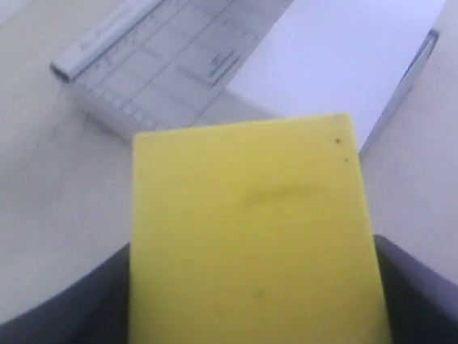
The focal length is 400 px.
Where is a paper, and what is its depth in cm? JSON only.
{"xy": [254, 262], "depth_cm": 9.8}
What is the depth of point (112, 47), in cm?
31.5
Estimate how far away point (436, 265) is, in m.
0.247
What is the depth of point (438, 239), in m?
0.255
